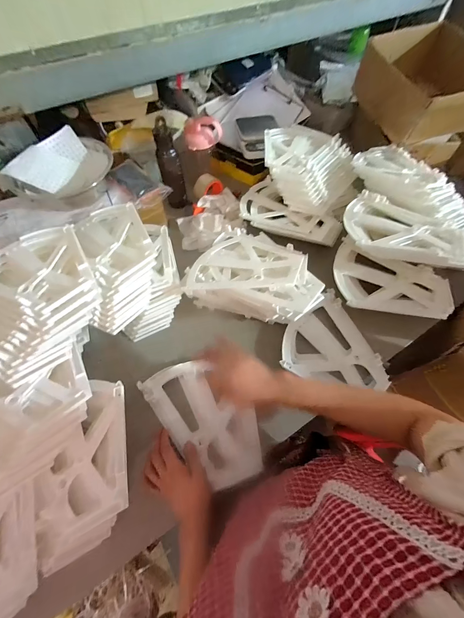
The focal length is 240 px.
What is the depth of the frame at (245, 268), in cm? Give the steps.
Endpoints: (188, 269), (307, 257)
Physical span ≈ 29.5 cm
Apparent span = √((307 - 188)² + (269 - 257)²) = 120 px
Distance = focal length × physical span / apparent span = 240 × 29.5 / 120 = 59.0 cm
